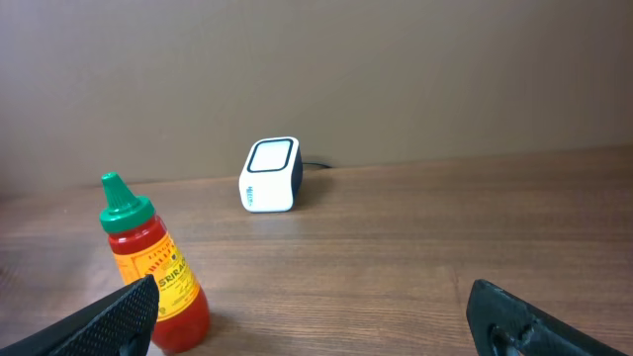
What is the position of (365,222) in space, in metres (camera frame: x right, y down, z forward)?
(0.074, 0.065, 0.455)

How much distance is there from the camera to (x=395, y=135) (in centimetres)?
59.2

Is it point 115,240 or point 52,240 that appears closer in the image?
point 115,240

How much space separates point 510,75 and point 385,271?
1.278 feet

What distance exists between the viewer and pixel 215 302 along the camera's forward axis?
362 mm

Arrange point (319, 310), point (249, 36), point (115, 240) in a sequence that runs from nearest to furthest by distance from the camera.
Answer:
1. point (115, 240)
2. point (319, 310)
3. point (249, 36)

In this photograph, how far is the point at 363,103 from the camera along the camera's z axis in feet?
1.885

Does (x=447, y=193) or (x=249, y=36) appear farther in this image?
(x=249, y=36)

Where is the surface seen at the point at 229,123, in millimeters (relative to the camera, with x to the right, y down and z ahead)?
(-166, -107, 638)

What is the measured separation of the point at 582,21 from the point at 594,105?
5.34 inches

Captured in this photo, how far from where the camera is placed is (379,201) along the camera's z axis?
0.502 m

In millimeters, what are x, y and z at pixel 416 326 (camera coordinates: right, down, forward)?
(94, 136, 291)

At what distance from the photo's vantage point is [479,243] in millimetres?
376

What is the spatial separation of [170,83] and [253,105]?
171 millimetres

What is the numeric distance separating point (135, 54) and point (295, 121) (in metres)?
0.329

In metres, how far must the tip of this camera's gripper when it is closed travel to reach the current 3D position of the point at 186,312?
0.245

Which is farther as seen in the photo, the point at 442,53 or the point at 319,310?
the point at 442,53

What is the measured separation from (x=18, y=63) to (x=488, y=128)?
0.936 m

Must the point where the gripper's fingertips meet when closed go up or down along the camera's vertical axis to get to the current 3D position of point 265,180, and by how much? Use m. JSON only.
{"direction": "up", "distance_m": 0.030}

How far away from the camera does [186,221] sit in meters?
0.547

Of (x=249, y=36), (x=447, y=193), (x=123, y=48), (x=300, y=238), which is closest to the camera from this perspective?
(x=300, y=238)

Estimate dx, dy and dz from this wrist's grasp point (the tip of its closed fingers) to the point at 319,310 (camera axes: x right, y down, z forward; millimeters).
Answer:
(7, 101, 232)

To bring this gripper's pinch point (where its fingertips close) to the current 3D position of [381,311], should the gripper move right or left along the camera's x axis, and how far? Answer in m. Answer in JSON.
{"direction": "right", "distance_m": 0.067}

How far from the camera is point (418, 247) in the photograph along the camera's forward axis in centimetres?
38.8

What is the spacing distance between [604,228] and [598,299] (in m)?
0.121

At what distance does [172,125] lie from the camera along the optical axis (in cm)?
66.4

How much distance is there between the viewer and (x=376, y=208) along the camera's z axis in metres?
0.486
